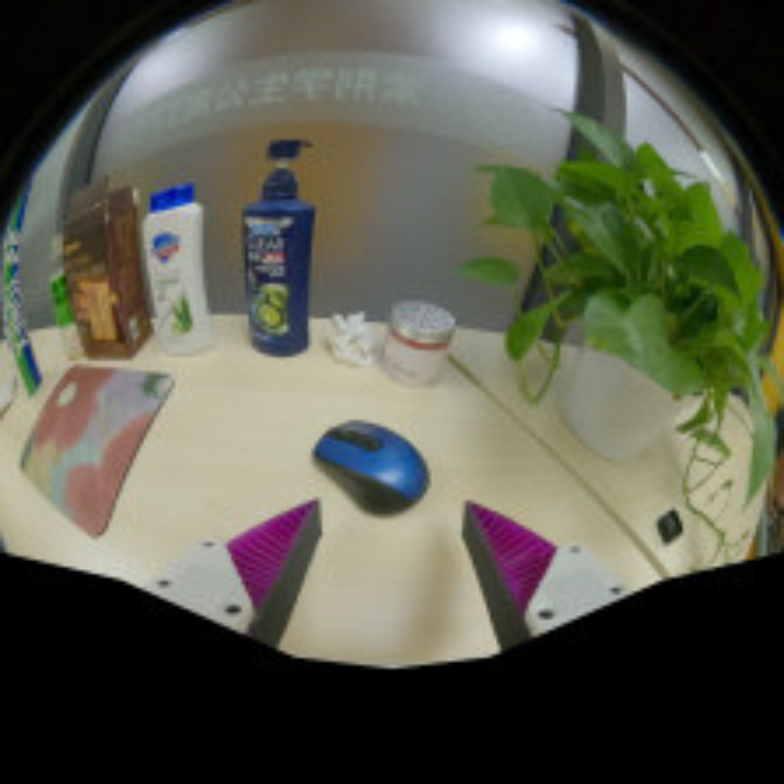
Query: How wide must the gripper open to fit around the small dark mouse at <376, 467>? Give it in mm. Tell me briefly.
Result: Close to 53 millimetres.
Query: What's the end-to-end length of the small dark mouse at <376, 467>? Give it in mm. Tell me briefly.
Result: Probably 77 millimetres.
